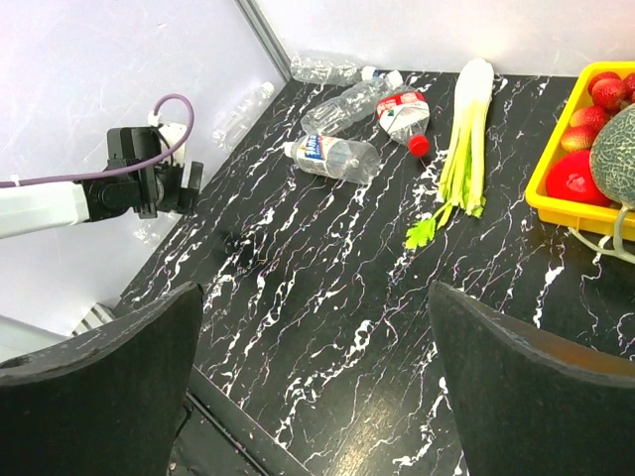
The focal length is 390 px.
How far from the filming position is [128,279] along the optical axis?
878 millimetres

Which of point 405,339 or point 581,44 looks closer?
point 405,339

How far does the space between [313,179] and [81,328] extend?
58.3 cm

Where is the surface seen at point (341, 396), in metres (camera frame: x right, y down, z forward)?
(0.027, 0.202, 0.508)

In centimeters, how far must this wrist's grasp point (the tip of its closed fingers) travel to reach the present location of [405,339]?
39.4

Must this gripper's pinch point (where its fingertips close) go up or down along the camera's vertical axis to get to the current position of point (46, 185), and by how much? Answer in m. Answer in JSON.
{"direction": "up", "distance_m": 0.089}

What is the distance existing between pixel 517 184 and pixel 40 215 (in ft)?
2.081

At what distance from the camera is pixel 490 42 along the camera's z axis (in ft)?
2.105

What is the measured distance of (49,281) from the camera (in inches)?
29.97

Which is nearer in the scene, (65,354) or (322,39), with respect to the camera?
(65,354)

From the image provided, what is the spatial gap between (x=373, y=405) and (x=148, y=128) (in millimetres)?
494

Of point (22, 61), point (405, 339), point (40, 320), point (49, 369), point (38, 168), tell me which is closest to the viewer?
point (49, 369)

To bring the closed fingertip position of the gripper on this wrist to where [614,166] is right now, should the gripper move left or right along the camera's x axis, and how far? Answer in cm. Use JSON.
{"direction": "right", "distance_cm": 28.1}

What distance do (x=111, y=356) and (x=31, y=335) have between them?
0.513 metres

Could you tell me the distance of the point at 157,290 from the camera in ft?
2.661

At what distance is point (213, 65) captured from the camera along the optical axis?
0.871 metres

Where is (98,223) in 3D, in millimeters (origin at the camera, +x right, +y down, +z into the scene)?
(-459, -39, 795)

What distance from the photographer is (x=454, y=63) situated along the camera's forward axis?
2.369ft

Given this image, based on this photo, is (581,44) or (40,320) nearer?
(581,44)

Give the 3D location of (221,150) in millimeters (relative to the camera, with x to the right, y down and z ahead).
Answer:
(-236, -218, 920)

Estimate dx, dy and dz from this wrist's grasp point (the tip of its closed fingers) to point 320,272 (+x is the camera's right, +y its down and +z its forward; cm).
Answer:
(0.1, 2.9, 47.8)

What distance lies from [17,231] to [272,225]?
386mm

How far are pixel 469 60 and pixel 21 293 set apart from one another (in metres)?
0.945

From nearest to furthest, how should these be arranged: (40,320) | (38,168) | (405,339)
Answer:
(405,339)
(38,168)
(40,320)

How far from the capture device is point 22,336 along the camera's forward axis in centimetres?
46.7

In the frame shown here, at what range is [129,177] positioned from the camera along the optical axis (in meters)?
0.555

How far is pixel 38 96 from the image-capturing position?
66.0 centimetres
